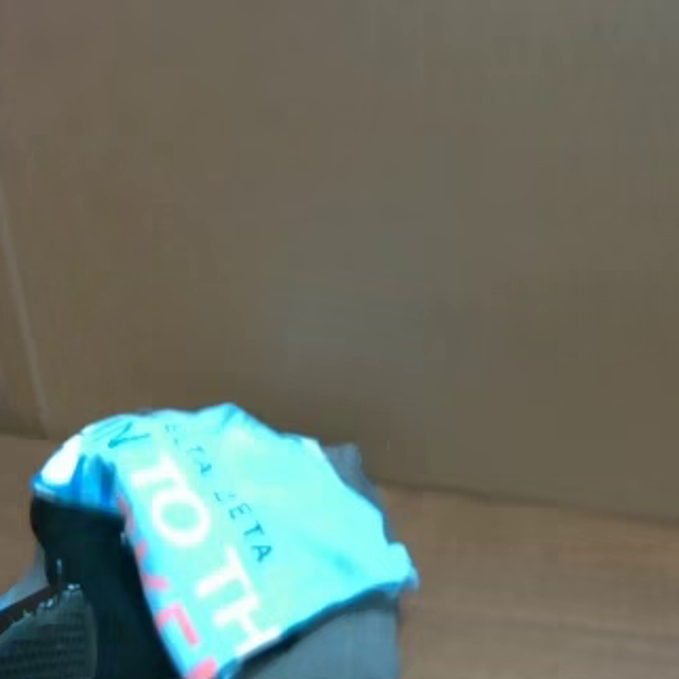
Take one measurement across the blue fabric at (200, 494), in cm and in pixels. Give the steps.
Real size ≈ 19.2 cm
Endpoints: (139, 415), (303, 625)
Size in the image = √((303 − 139)² + (625 − 415)²) = 266 px
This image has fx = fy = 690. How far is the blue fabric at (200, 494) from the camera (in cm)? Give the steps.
Depth = focal length × real size / size in the image = 690 × 19.2 / 266 = 49.8 cm
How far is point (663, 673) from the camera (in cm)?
54.7
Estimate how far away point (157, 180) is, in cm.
59.0
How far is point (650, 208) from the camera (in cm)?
55.2
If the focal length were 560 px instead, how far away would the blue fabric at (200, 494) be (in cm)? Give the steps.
Depth = focal length × real size / size in the image = 560 × 19.2 / 266 = 40.4 cm
